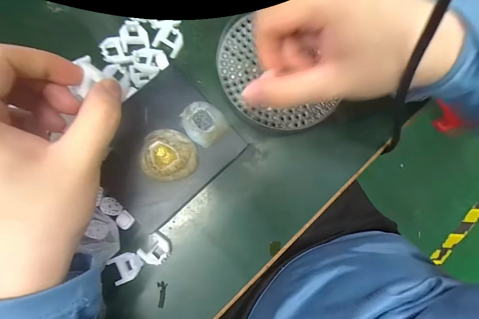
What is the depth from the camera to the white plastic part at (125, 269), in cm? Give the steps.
Edge pixels: (137, 255), (115, 285)
True size across the view ≈ 3.0 cm
Size in the image = √((137 - 115)² + (285 - 255)²) = 37 px
Focal length ≈ 280 px
Distance = focal length · true size / size in the image = 280 · 3.0 / 37 = 22.7 cm
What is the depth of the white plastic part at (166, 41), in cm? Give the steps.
Edge pixels: (157, 33), (182, 48)
True size across the view ≈ 2.5 cm
Size in the image = √((182 - 157)² + (48 - 33)²) = 29 px
Distance = focal length · true size / size in the image = 280 · 2.5 / 29 = 24.1 cm
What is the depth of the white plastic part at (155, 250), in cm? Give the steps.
Edge pixels: (165, 236), (145, 263)
True size across the view ≈ 2.8 cm
Size in the image = √((165 - 145)² + (263 - 236)²) = 34 px
Distance = focal length · true size / size in the image = 280 · 2.8 / 34 = 23.1 cm
